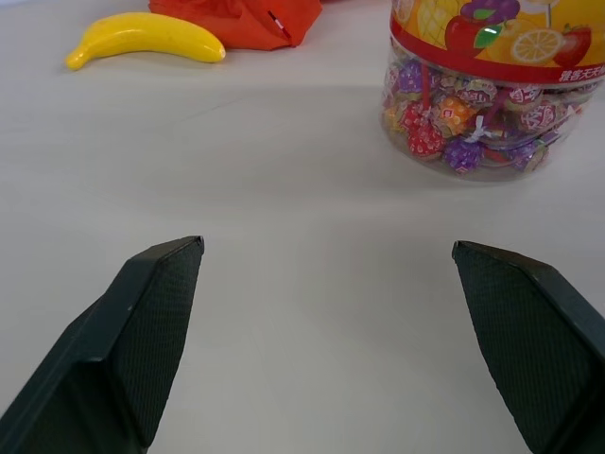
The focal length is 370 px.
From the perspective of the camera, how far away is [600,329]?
0.199 ft

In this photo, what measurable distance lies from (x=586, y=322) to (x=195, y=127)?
27.0 cm

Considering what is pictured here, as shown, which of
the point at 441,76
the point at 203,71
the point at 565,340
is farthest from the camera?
the point at 203,71

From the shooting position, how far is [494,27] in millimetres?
166

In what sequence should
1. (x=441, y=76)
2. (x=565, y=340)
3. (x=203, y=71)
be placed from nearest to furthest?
(x=565, y=340) < (x=441, y=76) < (x=203, y=71)

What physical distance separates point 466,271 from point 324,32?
14.60 inches

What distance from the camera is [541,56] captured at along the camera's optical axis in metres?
0.168

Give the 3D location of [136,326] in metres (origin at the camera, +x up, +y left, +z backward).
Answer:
(-0.017, 0.028, -0.063)

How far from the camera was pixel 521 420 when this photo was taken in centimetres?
7.1

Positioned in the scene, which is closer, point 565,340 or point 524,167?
point 565,340

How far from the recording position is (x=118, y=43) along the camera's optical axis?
347 mm

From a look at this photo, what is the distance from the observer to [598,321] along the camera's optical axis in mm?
62

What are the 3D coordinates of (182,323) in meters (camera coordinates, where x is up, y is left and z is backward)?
(-0.022, 0.027, -0.086)

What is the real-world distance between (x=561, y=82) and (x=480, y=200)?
0.243 feet

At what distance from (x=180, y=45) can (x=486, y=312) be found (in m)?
0.355

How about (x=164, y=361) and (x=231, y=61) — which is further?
(x=231, y=61)

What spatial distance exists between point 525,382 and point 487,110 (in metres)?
0.168

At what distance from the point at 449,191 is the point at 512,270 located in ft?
0.546

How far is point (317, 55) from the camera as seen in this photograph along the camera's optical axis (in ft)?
1.182

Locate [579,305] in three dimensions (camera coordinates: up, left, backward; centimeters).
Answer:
(-1.4, -4.9, -6.5)

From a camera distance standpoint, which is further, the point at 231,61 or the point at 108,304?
the point at 231,61

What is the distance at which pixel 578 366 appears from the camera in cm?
5.9

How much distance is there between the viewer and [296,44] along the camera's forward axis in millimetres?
368
